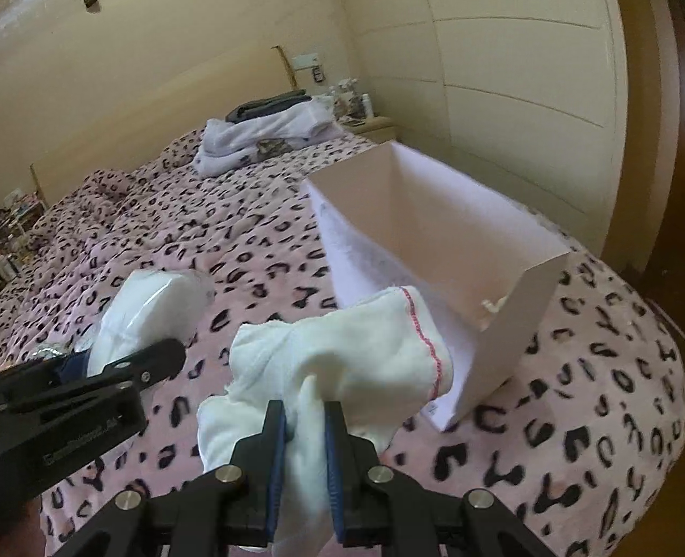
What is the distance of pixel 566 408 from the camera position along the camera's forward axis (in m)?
0.257

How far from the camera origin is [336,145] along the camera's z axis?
995mm

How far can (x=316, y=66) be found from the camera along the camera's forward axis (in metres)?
1.735

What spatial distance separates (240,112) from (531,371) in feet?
3.643

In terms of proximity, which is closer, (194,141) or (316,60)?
(194,141)

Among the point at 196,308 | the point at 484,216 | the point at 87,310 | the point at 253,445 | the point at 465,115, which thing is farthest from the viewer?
the point at 465,115

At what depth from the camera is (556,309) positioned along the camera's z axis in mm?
351

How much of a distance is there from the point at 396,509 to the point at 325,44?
2.226 meters

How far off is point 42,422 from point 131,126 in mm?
1969

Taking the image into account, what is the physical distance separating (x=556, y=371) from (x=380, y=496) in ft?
1.057

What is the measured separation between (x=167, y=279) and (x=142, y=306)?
0.020 meters

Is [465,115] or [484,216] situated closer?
[484,216]

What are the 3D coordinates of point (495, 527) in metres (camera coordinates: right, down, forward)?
(0.037, 0.053, 0.052)

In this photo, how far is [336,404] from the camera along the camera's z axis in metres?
0.105

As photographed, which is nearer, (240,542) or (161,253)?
(240,542)

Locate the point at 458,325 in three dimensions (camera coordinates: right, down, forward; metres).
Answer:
(0.064, 0.024, 0.171)

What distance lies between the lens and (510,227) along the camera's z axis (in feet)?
0.737

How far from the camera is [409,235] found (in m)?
0.364

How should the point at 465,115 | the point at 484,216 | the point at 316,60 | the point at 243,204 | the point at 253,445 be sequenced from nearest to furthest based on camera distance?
1. the point at 253,445
2. the point at 484,216
3. the point at 243,204
4. the point at 465,115
5. the point at 316,60

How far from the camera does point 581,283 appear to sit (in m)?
0.380

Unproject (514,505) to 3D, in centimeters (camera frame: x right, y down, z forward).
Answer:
(15.3, 18.0, 19.9)

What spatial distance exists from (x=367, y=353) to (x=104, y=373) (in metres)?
0.112

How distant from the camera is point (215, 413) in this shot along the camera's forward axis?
0.106 m
